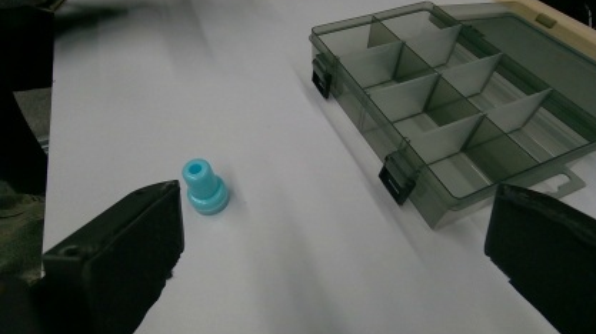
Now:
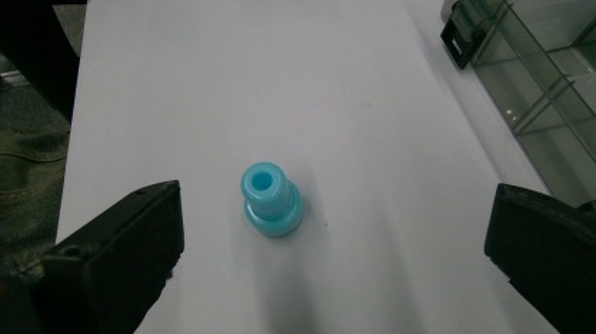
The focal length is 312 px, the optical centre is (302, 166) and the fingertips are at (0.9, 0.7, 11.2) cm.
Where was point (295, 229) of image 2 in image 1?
[222, 208]
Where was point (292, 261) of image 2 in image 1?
[221, 229]
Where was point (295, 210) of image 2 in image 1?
[221, 191]
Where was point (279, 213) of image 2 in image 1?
[209, 193]
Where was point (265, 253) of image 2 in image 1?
[200, 227]
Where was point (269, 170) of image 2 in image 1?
[200, 162]
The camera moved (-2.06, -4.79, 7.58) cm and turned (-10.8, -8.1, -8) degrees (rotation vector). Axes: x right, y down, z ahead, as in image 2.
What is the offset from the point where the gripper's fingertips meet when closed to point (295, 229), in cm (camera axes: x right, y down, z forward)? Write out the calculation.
Match in image 1: (222, 208)
Lens distortion: small
Corrected for the turn = (222, 208) rotated by (10.8, 8.1, 8) degrees = (267, 141)
Shift in y = 141 − 229 = -88 px
Pixels from centre = 141 − 166 = -25 px
Depth = (focal length × move down − pixels from centre × move ahead) ÷ shift = (312 × (-4.79) − (-25) × 7.58) ÷ (-88) = (-1494.48 − (-189.5)) ÷ (-88) = -1304.98 ÷ (-88) = 14.8 cm
Right of the camera = (x − centre x) × depth ÷ focal length = (295 − 302) × 14.8 ÷ 312 = -0.3 cm
Down from the camera = (y − centre y) × depth ÷ focal length = (229 − 166) × 14.8 ÷ 312 = 3.0 cm
Offset = (right, down, depth) − fingertips = (-0.3, 3.0, 14.8) − (0.9, 0.7, 11.2) = (-1.2, 2.3, 3.6) cm
Between the fingers? no
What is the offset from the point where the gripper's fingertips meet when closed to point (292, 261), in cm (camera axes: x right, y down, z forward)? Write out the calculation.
Match in image 1: (221, 229)
Lens distortion: small
Corrected for the turn = (221, 229) rotated by (10.8, 8.1, 8) degrees = (264, 160)
Shift in y = 160 − 261 = -101 px
Pixels from centre = 160 − 166 = -6 px
Depth = (focal length × move down − pixels from centre × move ahead) ÷ shift = (312 × (-4.79) − (-6) × 7.58) ÷ (-101) = (-1494.48 − (-45.48)) ÷ (-101) = -1449 ÷ (-101) = 14.3 cm
Right of the camera = (x − centre x) × depth ÷ focal length = (292 − 302) × 14.3 ÷ 312 = -0.5 cm
Down from the camera = (y − centre y) × depth ÷ focal length = (261 − 166) × 14.3 ÷ 312 = 4.4 cm
Offset = (right, down, depth) − fingertips = (-0.5, 4.4, 14.3) − (0.9, 0.7, 11.2) = (-1.4, 3.7, 3.1) cm
Between the fingers? no
